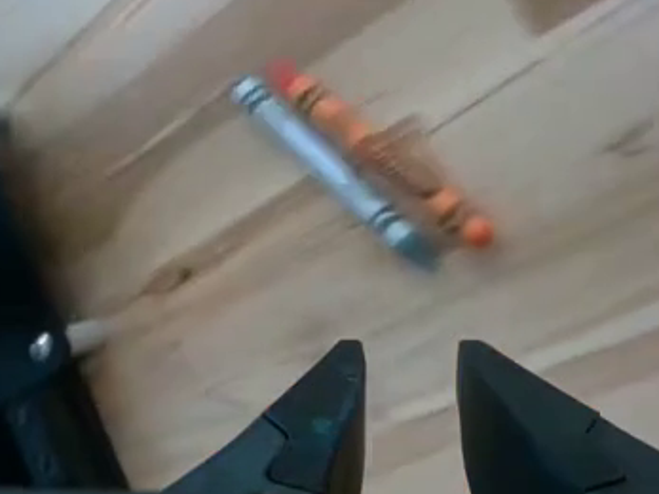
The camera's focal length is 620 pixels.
From the tips of the fingers, how far forward along the approach axis is the orange Crayola crayon seen at column 409, row 173 (cm)?
9.4
In the gripper's own coordinates, how far up or down is the orange Crayola crayon seen at column 409, row 173 from its approach axis (cm)? Use signs: + is up.
+1.6
